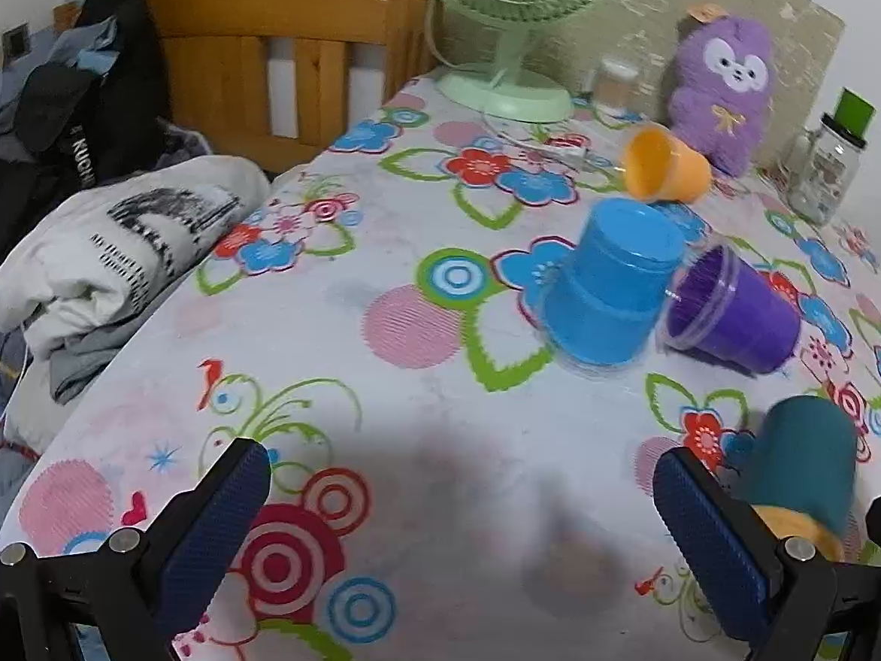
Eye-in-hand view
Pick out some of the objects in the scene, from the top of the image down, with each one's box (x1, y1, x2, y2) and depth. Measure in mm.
- purple plush toy: [669, 16, 773, 176]; 470 mm
- glass jar: [592, 56, 640, 119]; 539 mm
- glass jar: [786, 115, 866, 224]; 423 mm
- orange plastic cup: [622, 126, 712, 203]; 389 mm
- blue plastic cup: [538, 198, 685, 366]; 228 mm
- purple plastic cup: [664, 244, 801, 374]; 232 mm

